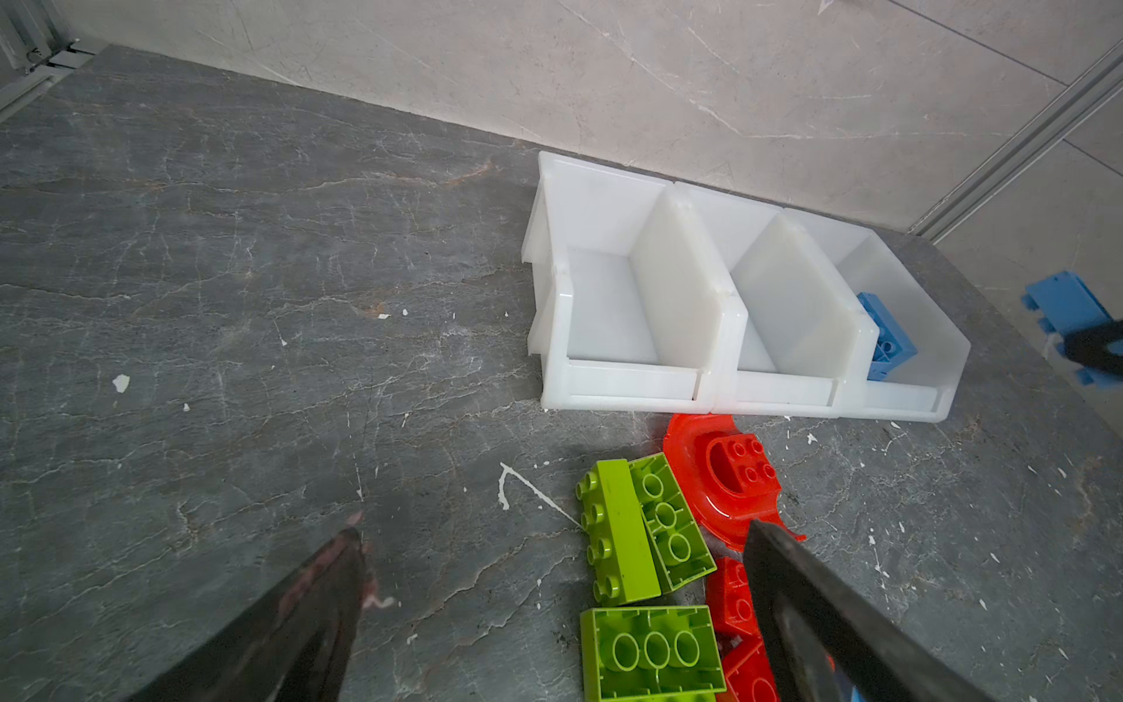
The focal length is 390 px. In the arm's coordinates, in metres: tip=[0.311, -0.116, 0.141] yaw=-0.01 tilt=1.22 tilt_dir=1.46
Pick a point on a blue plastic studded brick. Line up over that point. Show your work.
Blue plastic studded brick: pixel (895, 349)
Where the gripper would land: (484, 640)
Error right in the image: about 0.316 m
Error up in the image: about 0.185 m
Image right, in the arm's axes = (cos(yaw), sin(yaw)) = (cos(-0.01), sin(-0.01)) = (1.000, -0.010)
Image up, in the arm's axes = (-sin(yaw), cos(yaw)) = (0.010, 1.000)
Move = error right * image right + error up * image up = 0.316 * (1.000, -0.010) + 0.185 * (0.010, 1.000) = (0.318, 0.182) m
Target = tip + move = (0.311, -0.116) + (0.318, 0.182) = (0.629, 0.066) m
Distance to move = sqrt(0.318^2 + 0.182^2) = 0.366 m
Already lined up (within 0.02 m)? 0.366 >= 0.02, so no
